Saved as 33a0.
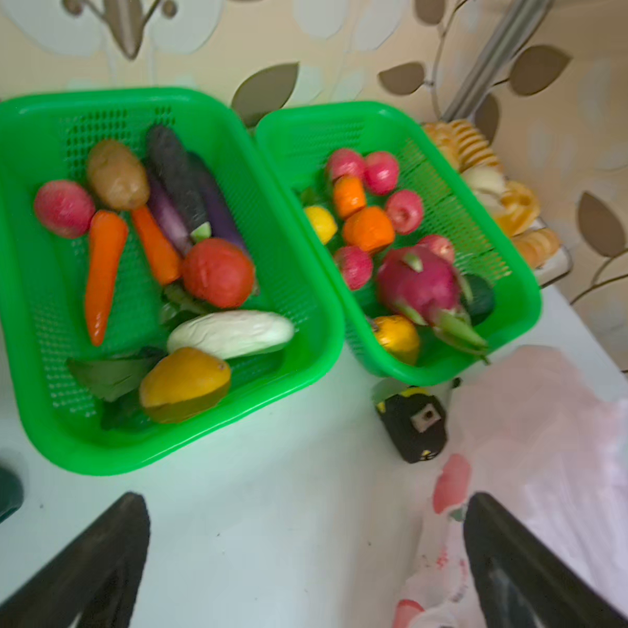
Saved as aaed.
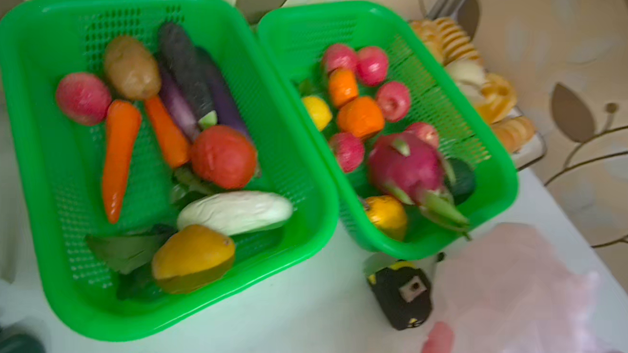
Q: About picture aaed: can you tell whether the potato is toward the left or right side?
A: Left.
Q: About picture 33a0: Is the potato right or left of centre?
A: Left.
